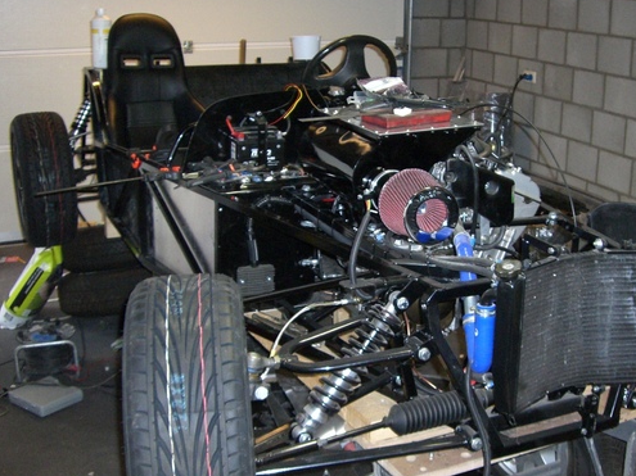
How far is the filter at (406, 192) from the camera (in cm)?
197.8
